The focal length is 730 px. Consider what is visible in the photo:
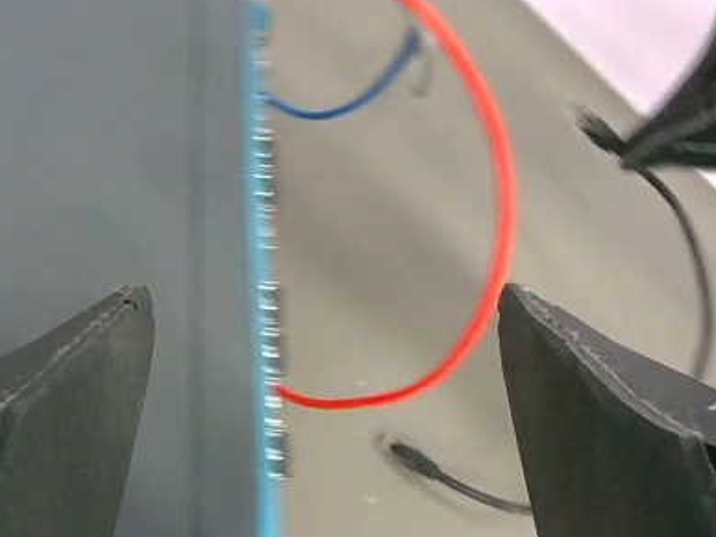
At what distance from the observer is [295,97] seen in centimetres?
61.4

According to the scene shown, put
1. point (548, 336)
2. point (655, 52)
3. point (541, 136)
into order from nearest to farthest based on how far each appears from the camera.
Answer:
point (548, 336) < point (541, 136) < point (655, 52)

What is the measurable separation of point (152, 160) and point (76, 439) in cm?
11.3

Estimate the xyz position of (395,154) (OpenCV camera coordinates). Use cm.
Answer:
(3.2, -10.0, 63.1)

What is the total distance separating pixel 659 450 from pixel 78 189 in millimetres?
160

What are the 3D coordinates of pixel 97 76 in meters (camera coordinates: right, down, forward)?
(-0.077, -0.056, 0.204)

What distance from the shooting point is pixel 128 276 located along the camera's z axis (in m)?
0.189

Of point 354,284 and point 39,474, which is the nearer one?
point 39,474

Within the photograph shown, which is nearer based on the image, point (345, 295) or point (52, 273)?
point (52, 273)

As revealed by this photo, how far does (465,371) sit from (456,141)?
21.5cm

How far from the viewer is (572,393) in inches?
4.19

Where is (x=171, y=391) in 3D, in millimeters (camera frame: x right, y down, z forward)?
(-47, 31, 183)

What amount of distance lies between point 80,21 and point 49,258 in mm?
77

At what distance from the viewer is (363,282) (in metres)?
0.569

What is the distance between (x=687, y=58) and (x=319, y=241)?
18.53 inches

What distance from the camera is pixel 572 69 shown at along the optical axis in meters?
0.768

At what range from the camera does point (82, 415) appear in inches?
4.25

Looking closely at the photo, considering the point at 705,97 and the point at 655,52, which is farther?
the point at 655,52

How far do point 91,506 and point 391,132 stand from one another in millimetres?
553

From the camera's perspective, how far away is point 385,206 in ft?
1.984

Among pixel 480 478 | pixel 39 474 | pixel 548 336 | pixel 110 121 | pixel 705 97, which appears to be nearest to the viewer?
pixel 39 474

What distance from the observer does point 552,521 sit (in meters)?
0.119

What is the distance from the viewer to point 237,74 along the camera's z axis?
0.226 m
